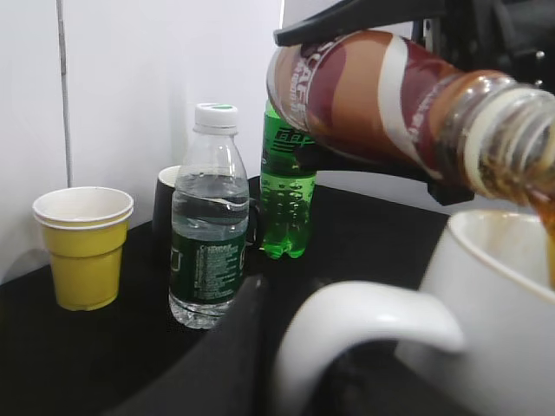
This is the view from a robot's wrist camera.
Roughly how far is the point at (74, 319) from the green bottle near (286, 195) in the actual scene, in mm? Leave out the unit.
233
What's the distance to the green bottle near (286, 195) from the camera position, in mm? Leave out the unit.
466
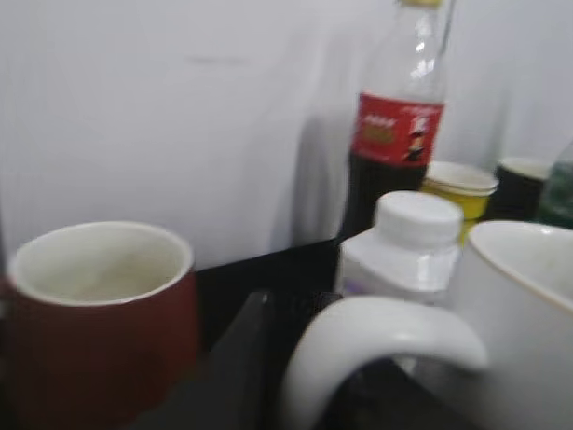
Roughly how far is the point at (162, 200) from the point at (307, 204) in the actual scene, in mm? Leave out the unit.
145
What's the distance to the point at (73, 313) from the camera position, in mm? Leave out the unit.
180
